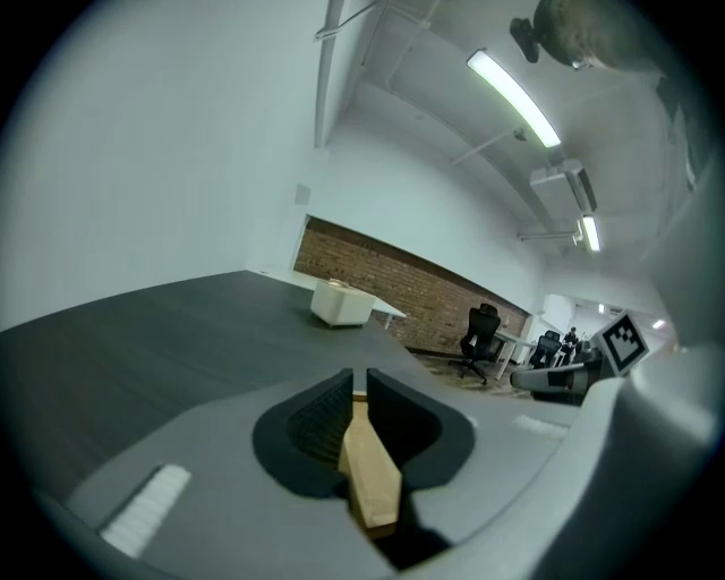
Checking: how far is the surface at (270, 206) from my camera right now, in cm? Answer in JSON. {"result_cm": 101}
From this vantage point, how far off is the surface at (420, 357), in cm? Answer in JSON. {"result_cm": 243}
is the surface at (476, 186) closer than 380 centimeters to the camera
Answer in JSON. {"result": true}
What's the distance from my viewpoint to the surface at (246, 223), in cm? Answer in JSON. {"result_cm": 76}
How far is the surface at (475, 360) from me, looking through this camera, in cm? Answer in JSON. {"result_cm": 202}
